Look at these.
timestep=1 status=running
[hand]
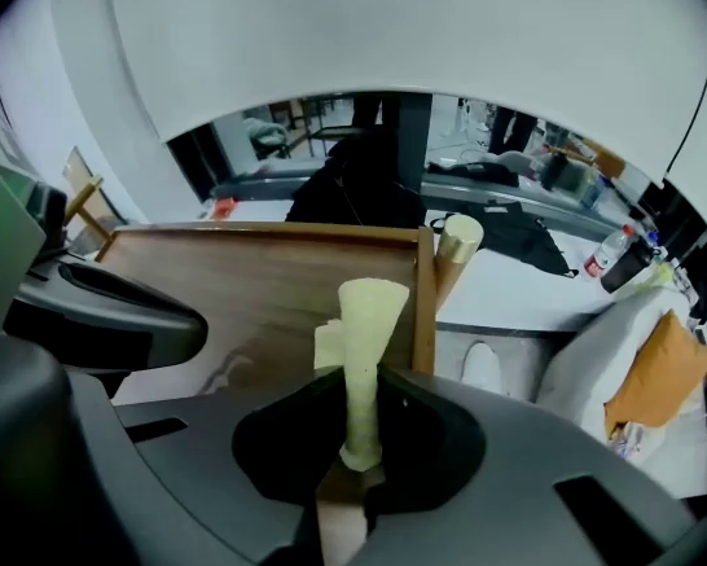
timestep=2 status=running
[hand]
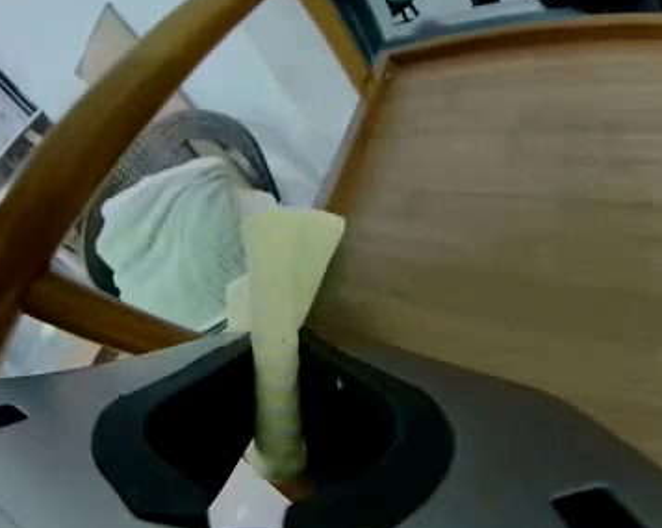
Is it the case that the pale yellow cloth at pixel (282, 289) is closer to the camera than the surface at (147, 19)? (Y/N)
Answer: Y
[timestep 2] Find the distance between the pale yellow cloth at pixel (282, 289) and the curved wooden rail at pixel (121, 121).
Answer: 8.4 centimeters
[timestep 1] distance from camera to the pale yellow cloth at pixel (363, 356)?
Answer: 9.7 centimeters
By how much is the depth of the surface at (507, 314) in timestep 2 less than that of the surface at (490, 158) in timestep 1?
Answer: 77.5 centimeters
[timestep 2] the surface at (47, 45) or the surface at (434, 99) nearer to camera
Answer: The surface at (434, 99)
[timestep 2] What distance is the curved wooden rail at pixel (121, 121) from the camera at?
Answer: 7.1 centimeters
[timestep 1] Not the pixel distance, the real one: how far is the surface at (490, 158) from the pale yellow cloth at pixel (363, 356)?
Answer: 136.8 centimeters
